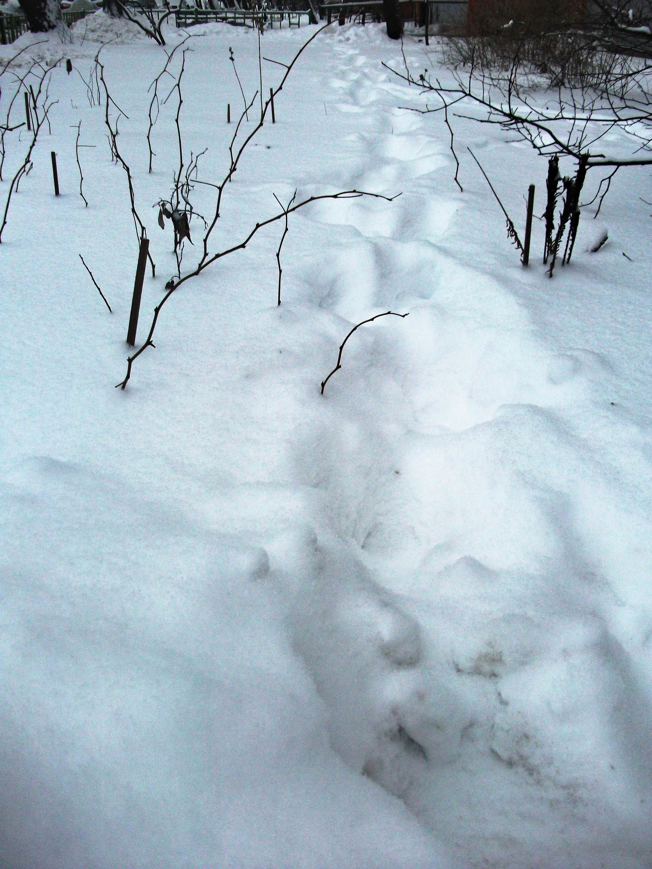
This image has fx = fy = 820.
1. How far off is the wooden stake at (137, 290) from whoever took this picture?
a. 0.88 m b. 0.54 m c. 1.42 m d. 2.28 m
d. 2.28 m
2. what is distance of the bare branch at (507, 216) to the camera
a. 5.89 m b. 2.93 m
b. 2.93 m
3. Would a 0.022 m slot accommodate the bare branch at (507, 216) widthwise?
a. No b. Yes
b. Yes
